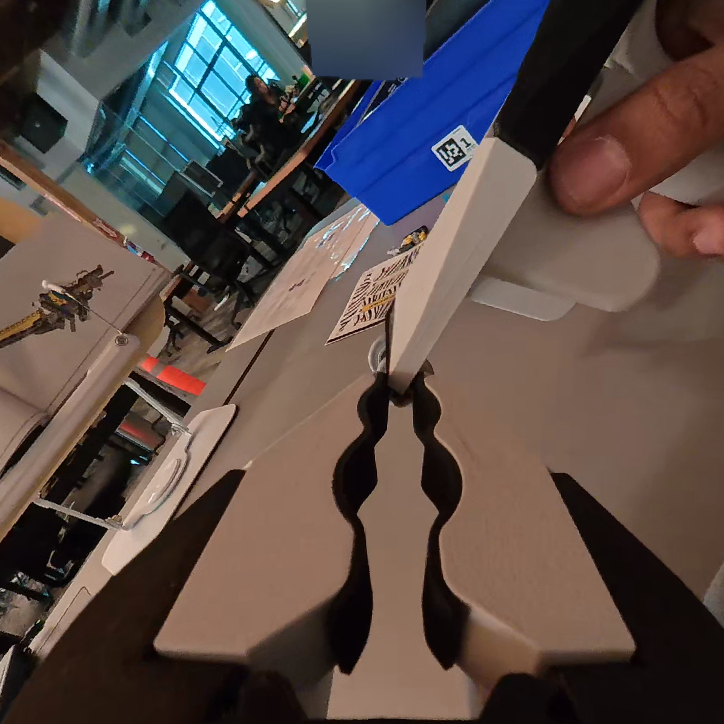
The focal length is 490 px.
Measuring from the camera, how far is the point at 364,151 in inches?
20.85

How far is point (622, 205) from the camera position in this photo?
12.6cm

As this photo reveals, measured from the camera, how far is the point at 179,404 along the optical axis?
2.185 meters

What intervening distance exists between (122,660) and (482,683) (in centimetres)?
5.1

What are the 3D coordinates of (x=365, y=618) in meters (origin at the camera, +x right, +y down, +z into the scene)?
(0.002, 0.120, 0.214)

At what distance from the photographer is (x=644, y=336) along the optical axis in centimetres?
21.0

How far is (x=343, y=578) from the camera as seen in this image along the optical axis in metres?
0.070

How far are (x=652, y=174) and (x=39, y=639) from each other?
78.6 cm

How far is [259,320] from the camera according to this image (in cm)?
80.8

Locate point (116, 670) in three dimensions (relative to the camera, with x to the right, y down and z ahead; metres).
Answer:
(-0.031, 0.039, 0.060)

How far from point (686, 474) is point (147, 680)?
0.557 feet

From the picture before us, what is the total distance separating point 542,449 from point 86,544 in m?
2.470

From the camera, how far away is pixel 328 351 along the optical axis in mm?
492

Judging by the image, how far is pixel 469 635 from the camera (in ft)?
0.209

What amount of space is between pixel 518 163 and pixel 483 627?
0.328 feet

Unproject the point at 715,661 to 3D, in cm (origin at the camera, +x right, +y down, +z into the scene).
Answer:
(4.6, 3.9, 5.5)

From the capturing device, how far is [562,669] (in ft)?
0.184

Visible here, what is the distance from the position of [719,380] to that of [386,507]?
0.169m
